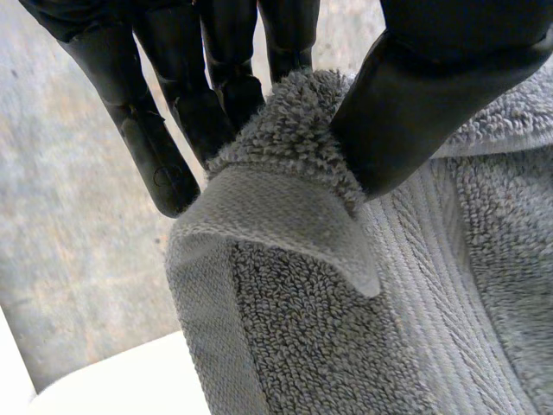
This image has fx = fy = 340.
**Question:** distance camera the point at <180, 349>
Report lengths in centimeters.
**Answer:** about 53.0 centimeters

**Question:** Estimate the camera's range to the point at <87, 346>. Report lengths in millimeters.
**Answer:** about 557 millimeters

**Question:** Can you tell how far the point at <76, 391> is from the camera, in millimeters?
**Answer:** about 489 millimeters

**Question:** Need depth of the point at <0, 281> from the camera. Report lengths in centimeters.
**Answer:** about 51.4 centimeters

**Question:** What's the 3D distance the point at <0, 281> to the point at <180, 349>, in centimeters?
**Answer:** about 29.3 centimeters

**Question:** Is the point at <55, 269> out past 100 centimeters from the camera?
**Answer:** no

